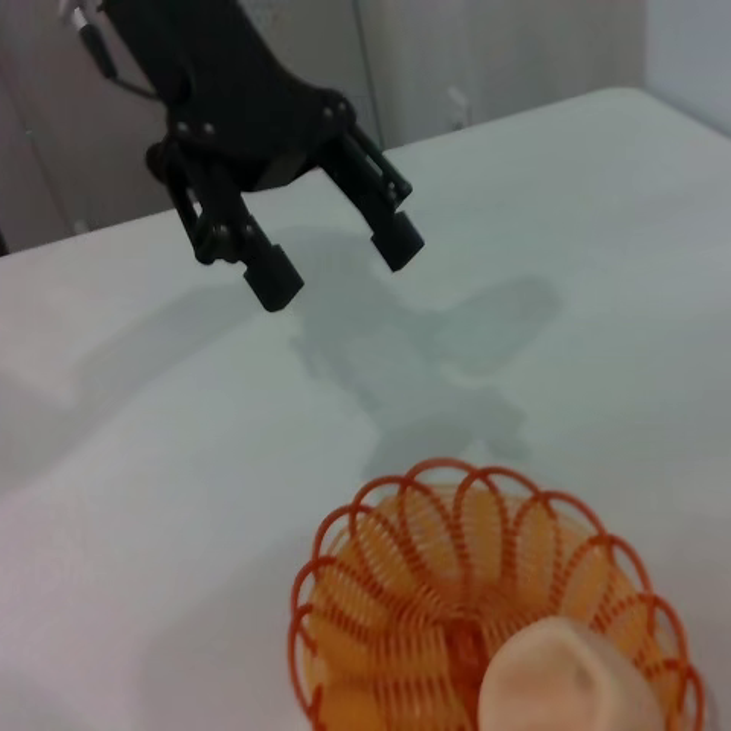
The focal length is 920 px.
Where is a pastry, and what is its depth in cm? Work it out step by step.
Pixel: (571, 687)
Endpoints: (486, 673), (640, 673)
Apparent span = 640 - 486 = 154 px
True span ≈ 5.0 cm
Distance = focal length * true span / apparent span = 920 * 5.0 / 154 = 29.9 cm
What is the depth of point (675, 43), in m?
0.773
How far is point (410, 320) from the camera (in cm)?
58.4
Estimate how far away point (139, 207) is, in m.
1.910
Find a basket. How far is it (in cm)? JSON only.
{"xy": [408, 596], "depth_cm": 36.7}
